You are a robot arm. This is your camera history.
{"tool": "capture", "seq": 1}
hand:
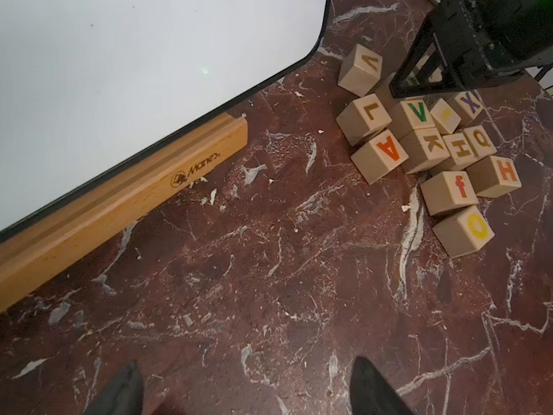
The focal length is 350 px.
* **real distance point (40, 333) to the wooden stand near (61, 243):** 2.8 inches
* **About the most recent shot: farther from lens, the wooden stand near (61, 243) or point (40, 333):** point (40, 333)
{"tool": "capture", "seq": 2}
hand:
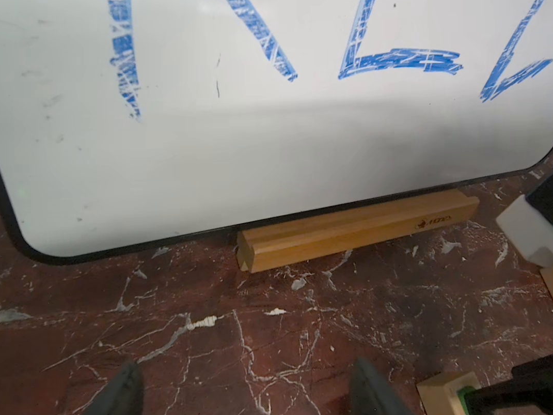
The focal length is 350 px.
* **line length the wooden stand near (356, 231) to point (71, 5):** 7.8 inches
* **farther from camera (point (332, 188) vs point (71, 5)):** point (332, 188)
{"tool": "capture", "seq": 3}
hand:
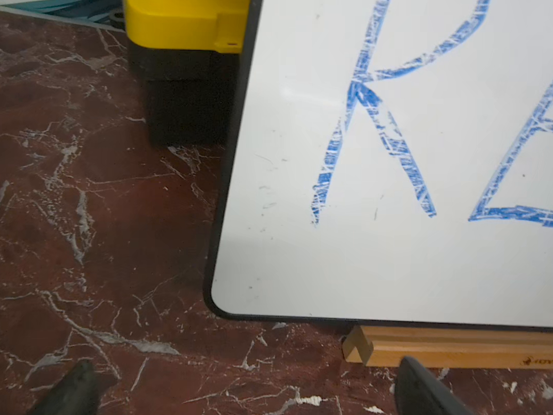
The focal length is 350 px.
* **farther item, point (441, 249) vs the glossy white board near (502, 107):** point (441, 249)
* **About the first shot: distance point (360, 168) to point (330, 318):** 5.0 inches
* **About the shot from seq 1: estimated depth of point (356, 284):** 11.2 inches
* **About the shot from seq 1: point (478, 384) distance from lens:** 11.8 inches
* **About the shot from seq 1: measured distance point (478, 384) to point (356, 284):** 4.8 inches
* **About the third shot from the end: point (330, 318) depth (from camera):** 10.5 inches
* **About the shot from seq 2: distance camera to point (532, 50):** 9.3 inches
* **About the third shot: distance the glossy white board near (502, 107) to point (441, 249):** 3.7 inches
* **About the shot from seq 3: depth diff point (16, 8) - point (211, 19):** 7.2 inches
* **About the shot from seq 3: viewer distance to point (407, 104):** 7.5 inches
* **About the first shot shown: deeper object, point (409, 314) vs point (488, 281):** point (488, 281)
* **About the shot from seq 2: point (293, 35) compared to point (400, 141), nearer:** point (293, 35)
